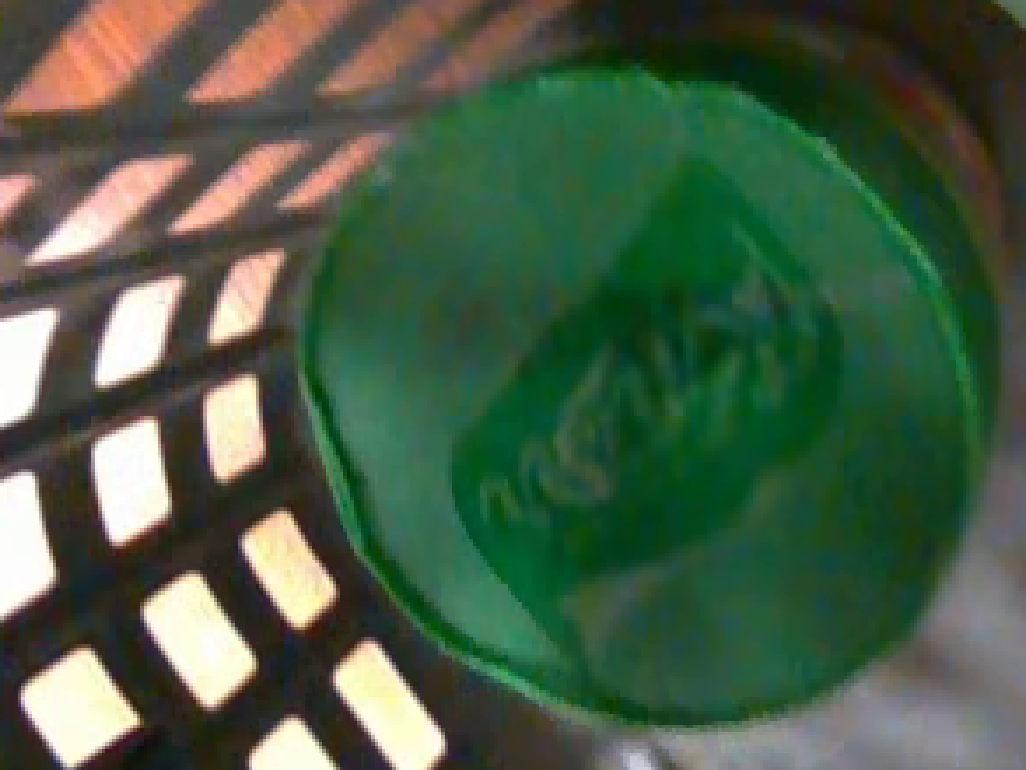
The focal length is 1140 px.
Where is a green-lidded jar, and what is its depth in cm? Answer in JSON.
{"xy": [656, 320], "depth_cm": 10.6}
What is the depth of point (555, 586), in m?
0.118
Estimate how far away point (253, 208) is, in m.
0.165
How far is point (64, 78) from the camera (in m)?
0.103
